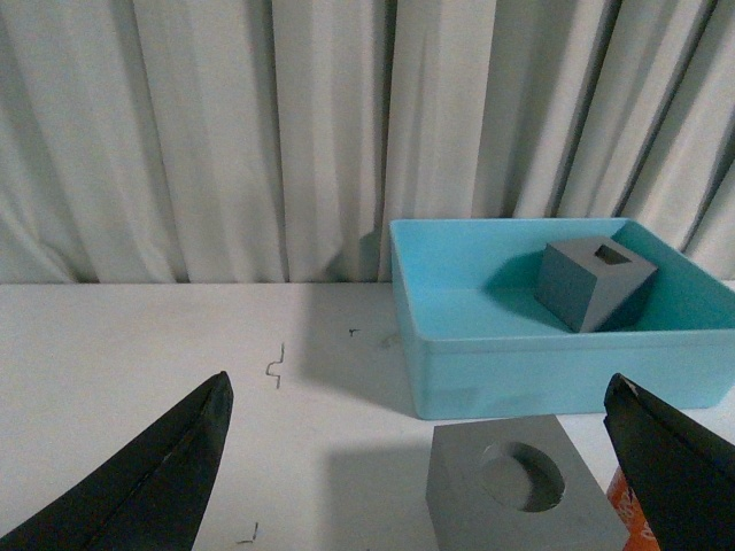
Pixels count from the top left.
If I wanted my jaws lined up with the recessed gray block at (511, 484), how far would I slide sideways?
a. 0.084 m right
b. 0.084 m left
=> a
How far is the blue box at (488, 355) displaced sideways from the gripper fingers?
a. 0.091 m right
b. 0.091 m left
=> a
How much more must the gripper move forward for its fingers to be level with the recessed gray block at (511, 484)?
a. 0.052 m
b. 0.024 m
c. 0.237 m
d. 0.111 m
=> d
Still short of the blue box at (488, 355) after the jaws advance 0.52 m straight ahead?
a. Yes
b. No
=> b
Is it an upward or downward move in the gripper's image to point at the recessed gray block at (511, 484)?
a. up
b. down
=> b
